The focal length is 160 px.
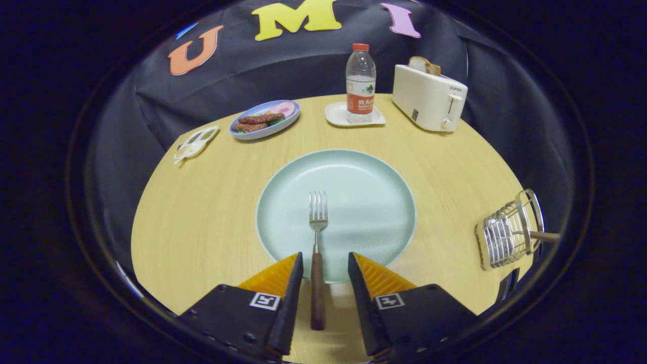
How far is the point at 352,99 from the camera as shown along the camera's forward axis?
30.4 centimetres

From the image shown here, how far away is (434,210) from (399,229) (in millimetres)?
76

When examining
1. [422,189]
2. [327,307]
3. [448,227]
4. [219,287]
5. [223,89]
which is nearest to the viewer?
[219,287]

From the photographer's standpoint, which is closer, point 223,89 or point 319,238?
point 319,238

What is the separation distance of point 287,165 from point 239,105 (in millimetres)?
588

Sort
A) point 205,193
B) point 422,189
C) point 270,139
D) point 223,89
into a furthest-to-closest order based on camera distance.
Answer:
point 223,89, point 270,139, point 205,193, point 422,189

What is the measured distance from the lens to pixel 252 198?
250 millimetres

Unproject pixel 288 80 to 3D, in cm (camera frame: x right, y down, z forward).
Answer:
(-16.2, -49.2, 52.0)

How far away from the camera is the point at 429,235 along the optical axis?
0.185 metres

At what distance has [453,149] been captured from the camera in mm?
290

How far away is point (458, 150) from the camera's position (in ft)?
0.948

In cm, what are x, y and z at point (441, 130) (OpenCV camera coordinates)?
(27.9, -15.5, 30.7)

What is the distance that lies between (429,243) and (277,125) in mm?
399

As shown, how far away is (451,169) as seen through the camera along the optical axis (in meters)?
0.255

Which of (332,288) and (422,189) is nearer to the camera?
(332,288)

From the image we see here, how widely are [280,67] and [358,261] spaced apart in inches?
29.02

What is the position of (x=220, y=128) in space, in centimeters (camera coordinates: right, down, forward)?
(-37.9, -22.8, 44.7)

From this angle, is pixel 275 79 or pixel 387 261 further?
pixel 275 79

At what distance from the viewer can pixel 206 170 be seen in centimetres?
31.3

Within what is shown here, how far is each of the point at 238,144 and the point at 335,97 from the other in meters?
0.372

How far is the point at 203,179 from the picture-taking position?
0.294 metres

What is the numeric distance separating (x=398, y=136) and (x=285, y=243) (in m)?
0.326

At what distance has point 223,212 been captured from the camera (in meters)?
0.235
